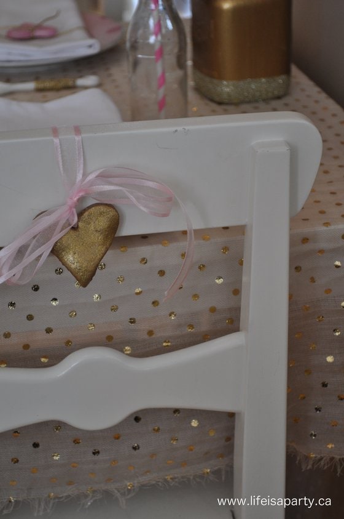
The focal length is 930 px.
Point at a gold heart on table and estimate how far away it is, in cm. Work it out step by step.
Position in the image: (88, 241)
Edge pixels: (70, 273), (108, 204)
Span in pixels = √((108 - 70)² + (273 - 204)²) = 79 px
True span ≈ 6.3 cm
Depth = focal length · true span / span in pixels = 930 · 6.3 / 79 = 74.2 cm
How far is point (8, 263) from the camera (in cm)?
74.0
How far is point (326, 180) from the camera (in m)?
0.98
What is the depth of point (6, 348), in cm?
87.5
